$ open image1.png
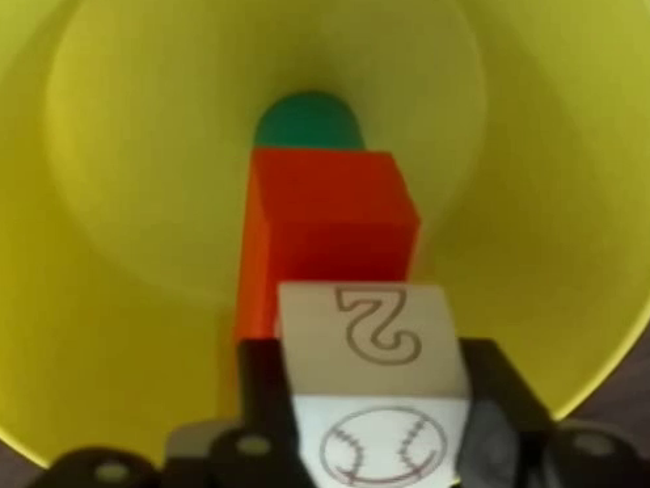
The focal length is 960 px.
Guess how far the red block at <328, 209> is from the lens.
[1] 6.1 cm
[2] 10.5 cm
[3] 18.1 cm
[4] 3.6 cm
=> 3
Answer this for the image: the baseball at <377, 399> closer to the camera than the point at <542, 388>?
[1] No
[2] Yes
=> 2
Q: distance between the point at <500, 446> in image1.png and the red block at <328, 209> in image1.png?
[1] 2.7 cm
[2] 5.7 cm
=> 2
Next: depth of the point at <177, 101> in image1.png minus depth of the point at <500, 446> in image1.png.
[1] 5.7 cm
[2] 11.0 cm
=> 2
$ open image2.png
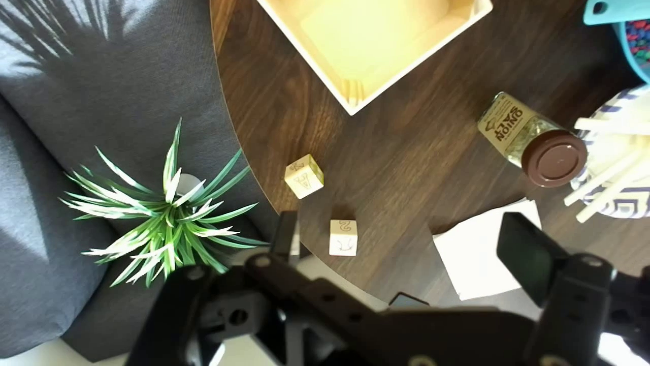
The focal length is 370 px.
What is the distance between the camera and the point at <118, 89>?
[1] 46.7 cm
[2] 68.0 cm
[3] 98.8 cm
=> 3
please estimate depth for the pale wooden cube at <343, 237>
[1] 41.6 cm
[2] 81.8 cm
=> 1
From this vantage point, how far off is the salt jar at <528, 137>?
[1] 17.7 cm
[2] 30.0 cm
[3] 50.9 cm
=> 2
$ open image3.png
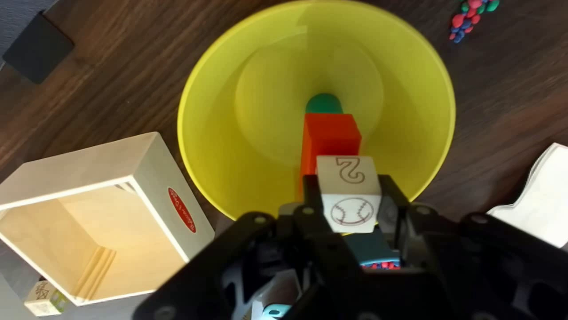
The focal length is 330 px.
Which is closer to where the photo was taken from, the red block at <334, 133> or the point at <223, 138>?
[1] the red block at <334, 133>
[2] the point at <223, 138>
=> 1
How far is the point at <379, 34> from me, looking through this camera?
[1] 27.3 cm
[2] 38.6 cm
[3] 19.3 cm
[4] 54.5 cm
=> 3
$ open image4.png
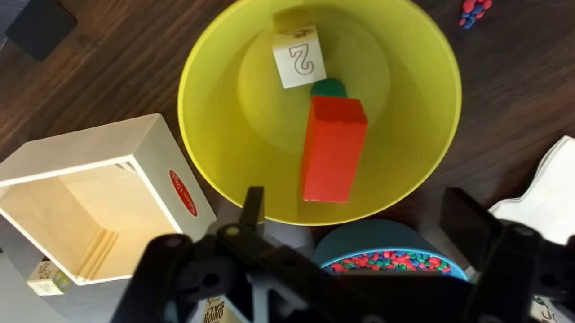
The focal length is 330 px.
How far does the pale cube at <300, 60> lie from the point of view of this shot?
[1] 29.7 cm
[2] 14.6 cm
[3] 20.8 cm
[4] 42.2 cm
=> 3
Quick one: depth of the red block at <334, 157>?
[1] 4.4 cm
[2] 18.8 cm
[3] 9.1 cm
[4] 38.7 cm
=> 2
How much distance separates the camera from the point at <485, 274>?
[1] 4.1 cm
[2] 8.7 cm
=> 2
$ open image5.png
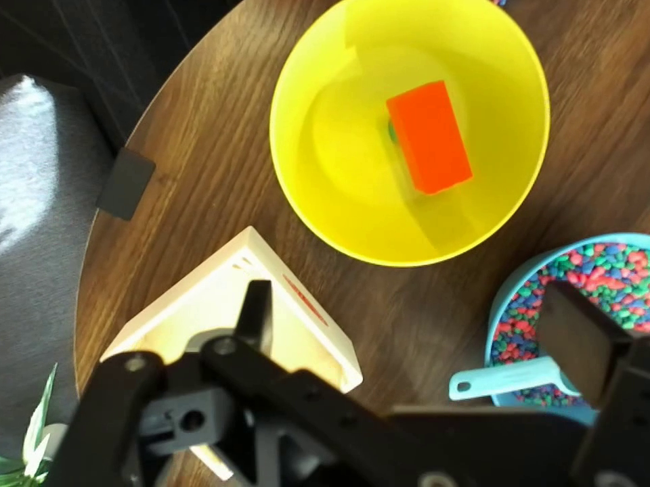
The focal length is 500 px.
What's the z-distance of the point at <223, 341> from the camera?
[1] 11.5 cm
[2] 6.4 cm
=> 1
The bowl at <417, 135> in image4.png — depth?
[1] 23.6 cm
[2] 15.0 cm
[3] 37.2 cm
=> 1
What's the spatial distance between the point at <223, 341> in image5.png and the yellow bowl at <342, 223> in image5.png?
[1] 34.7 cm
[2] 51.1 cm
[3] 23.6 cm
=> 3
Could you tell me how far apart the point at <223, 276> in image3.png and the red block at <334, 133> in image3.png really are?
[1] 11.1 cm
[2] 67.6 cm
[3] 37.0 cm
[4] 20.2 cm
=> 1
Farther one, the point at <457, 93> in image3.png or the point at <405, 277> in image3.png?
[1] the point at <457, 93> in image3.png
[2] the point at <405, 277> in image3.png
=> 1
